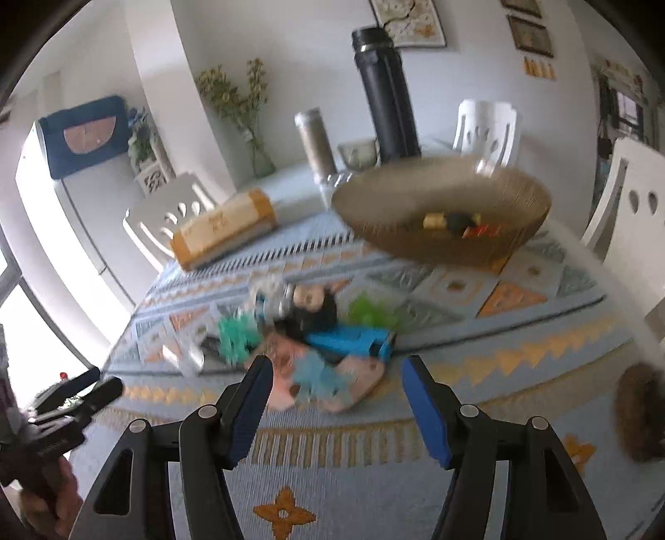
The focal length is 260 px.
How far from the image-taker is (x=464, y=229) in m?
0.268

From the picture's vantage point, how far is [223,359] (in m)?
0.237

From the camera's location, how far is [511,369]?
154 mm

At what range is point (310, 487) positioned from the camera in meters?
0.132

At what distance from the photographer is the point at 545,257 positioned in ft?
0.731

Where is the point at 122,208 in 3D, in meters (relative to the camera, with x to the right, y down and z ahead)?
(-0.955, -0.390, 0.808)

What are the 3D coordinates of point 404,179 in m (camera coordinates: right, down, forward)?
(0.108, -0.180, 0.359)

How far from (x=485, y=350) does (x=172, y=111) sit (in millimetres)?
1129

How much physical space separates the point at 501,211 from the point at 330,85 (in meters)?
0.847

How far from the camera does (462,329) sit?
195mm

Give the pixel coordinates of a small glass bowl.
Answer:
[358,152]

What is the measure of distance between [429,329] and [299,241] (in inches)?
9.68

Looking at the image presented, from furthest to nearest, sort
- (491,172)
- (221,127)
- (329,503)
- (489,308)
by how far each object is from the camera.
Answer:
(221,127) > (491,172) > (489,308) > (329,503)

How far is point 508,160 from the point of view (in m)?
0.486

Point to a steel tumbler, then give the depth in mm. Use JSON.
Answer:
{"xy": [316, 141], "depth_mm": 553}

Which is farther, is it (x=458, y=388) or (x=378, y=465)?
(x=458, y=388)

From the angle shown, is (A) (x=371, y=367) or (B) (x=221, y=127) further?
(B) (x=221, y=127)

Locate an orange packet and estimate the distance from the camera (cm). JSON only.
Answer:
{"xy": [225, 229], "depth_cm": 39.4}

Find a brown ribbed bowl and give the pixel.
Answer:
(441, 233)

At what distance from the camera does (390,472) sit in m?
0.129

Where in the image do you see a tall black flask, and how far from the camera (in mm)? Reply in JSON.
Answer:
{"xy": [387, 92], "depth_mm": 420}
